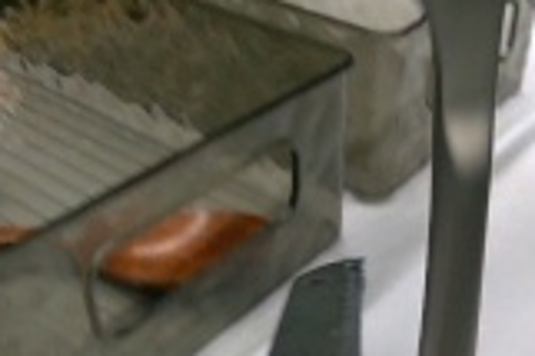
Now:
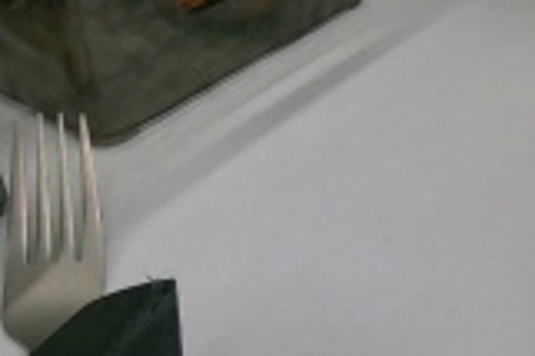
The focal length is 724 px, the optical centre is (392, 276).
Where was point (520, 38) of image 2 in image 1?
[510, 279]
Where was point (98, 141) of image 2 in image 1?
out of view
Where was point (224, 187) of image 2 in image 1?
out of view
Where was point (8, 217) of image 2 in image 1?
out of view
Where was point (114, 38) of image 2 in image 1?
out of view
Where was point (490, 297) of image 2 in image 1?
out of view
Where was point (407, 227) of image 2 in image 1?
out of view
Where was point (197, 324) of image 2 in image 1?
out of view
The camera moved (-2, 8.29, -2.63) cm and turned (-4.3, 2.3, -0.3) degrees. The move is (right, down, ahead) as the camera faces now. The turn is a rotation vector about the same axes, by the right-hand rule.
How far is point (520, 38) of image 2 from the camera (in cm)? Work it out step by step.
In image 1: (510, 279)
Lens distortion: small
With the camera's turn undone = (510, 279) rotated by (4.3, -2.3, 0.3) degrees = (481, 225)
Parallax in y = 225 - 38 = 187 px
Pixels from centre = 225 - 276 = -51 px
Depth = (focal length · move down - pixels from centre · move ahead) / parallax = (724 · 8.29 - (-51) · (-2.63)) / 187 = (6001.96 - 134.13) / 187 = 5867.83 / 187 = 31.4 cm
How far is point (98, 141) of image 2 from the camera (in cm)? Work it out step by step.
In image 1: out of view, so can't triangulate
Estimated depth ≈ 22.5 cm
